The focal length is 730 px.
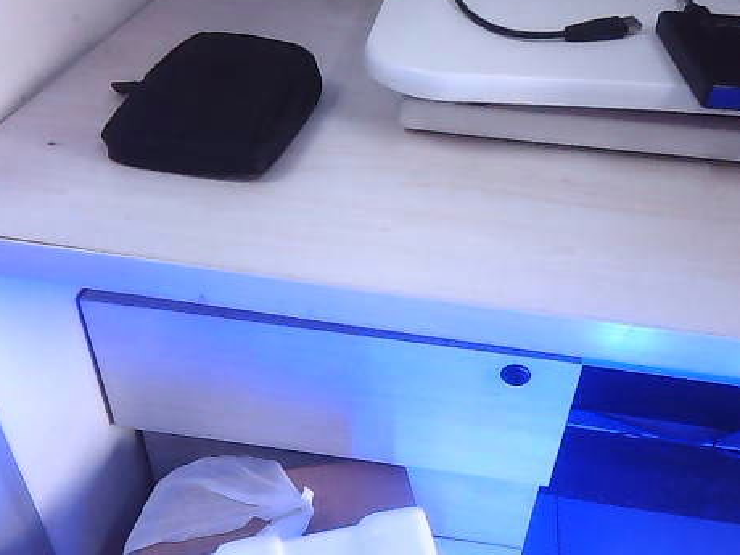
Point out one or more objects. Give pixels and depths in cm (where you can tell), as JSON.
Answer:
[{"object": "data cable", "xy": [599, 29]}, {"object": "white raised platform", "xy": [539, 66], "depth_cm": 42.9}]

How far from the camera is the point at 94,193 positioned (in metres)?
0.412

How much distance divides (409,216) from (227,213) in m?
0.100

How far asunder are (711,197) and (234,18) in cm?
41.4

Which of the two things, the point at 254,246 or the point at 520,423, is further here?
the point at 520,423

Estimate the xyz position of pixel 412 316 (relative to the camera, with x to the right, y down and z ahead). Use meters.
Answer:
(0.021, 0.019, 0.361)

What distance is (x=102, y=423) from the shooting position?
25.34 inches

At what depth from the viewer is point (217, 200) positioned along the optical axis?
412 mm

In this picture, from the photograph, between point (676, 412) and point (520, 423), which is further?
point (676, 412)

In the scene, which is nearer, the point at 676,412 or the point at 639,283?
the point at 639,283

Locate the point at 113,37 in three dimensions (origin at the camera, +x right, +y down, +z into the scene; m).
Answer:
(-0.200, -0.187, 0.586)

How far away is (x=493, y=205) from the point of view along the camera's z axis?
1.374ft

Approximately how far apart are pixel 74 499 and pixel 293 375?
0.212 meters

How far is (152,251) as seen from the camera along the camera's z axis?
37.4 cm

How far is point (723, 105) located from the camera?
38.8cm

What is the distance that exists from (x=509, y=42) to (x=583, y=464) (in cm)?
91.7

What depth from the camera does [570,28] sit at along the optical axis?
0.463 meters

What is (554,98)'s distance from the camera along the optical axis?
421 millimetres
